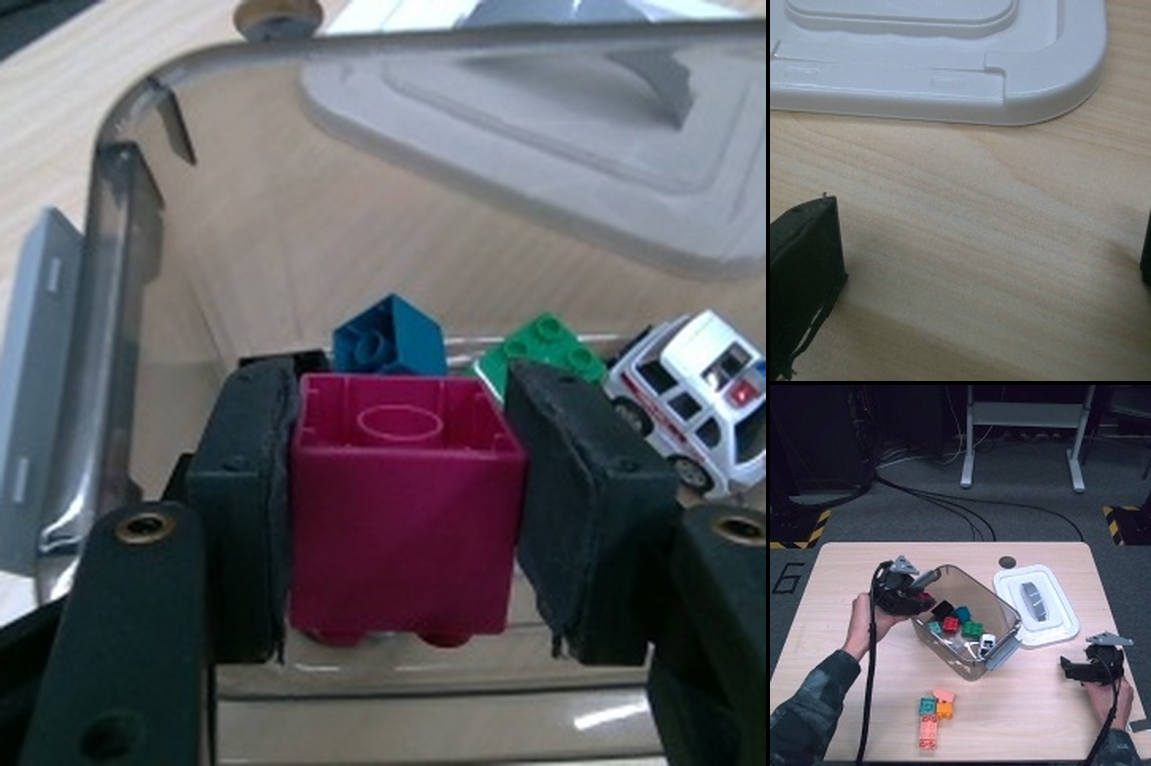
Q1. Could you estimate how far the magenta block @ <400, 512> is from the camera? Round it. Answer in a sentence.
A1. From the lens, the magenta block @ <400, 512> is about 9 centimeters away.

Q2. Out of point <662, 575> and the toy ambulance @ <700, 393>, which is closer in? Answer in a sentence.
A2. In the depth comparison of point <662, 575> and the toy ambulance @ <700, 393>, the closer one is point <662, 575>.

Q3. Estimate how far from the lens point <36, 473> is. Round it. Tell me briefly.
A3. Point <36, 473> appears at a camera distance of 14 centimeters.

